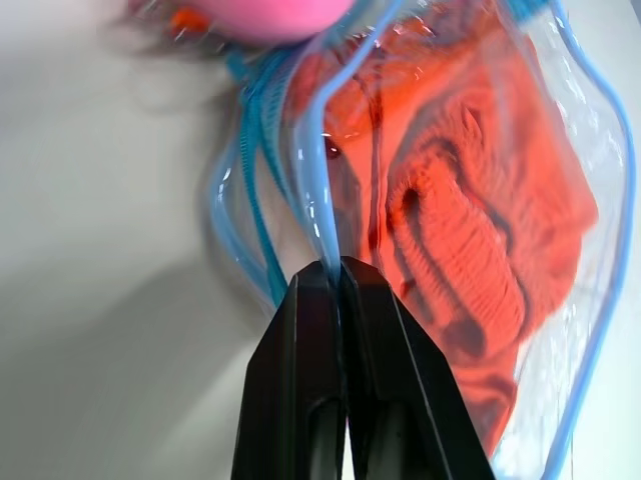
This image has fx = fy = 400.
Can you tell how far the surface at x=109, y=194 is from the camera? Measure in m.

The surface at x=109, y=194 sits about 0.103 metres away.

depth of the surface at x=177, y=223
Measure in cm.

The camera is 11.1 centimetres from the surface at x=177, y=223.

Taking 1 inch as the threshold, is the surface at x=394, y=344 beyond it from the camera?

yes

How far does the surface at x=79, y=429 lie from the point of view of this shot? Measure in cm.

Looks like 9.0 centimetres.

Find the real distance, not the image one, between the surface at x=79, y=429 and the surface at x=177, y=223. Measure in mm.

I'd say 55 millimetres.

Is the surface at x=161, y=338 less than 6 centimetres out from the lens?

no

